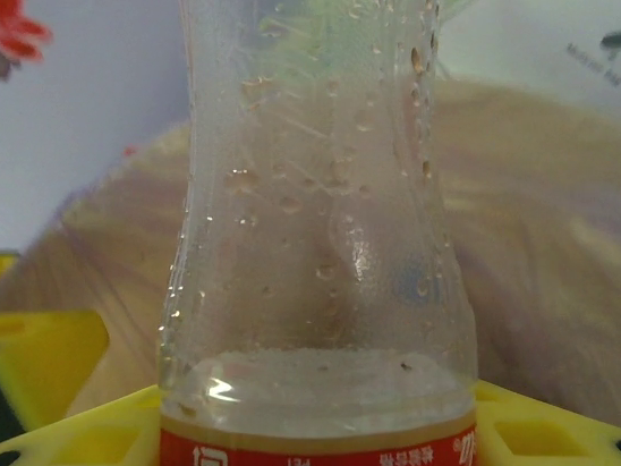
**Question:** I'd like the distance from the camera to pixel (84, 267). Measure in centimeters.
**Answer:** 17.8 cm

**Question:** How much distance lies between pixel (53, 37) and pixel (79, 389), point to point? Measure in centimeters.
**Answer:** 45.8 cm

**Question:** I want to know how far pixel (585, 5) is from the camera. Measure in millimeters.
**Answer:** 350 mm

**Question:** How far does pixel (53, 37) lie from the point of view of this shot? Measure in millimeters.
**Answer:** 464 mm

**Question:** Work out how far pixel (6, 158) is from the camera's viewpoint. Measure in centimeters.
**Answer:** 48.8 cm

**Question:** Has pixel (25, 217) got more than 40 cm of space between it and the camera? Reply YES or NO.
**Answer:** YES

